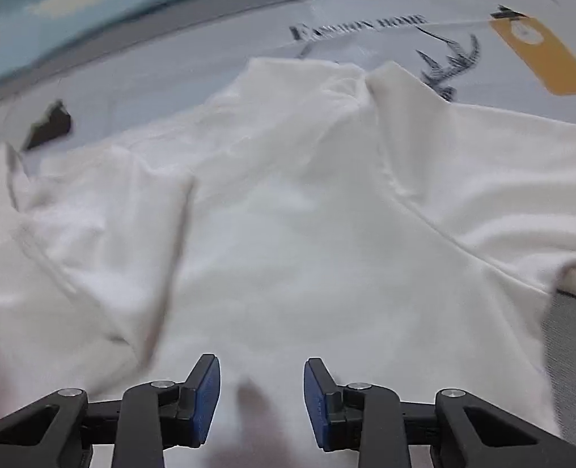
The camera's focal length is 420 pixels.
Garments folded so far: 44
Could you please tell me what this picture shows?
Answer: A rumpled white garment or piece of fabric lies on a grey printed surface, with the black fingers of a gripper at the bottom edge.
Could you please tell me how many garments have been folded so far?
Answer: 44 garments
Estimate how far from the lens the white shirt seen at (295, 239) is. Answer in cm.
Answer: 21 cm
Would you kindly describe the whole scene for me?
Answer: White fabric with soft folds and visible seams, looking like a shirt, fills most of the view. It lies on a grey surface that has dark markings and an orange-yellow patch near the top right. Two black gripper fingers reach in from the bottom edge.
In the actual world, the point seen at (522, 35) is how far from the white shirt seen at (295, 239) in cm?
Answer: 30 cm
Who is nearer to the camera, the point seen at (522, 35) or the surface at (573, 207)?
Answer: the surface at (573, 207)
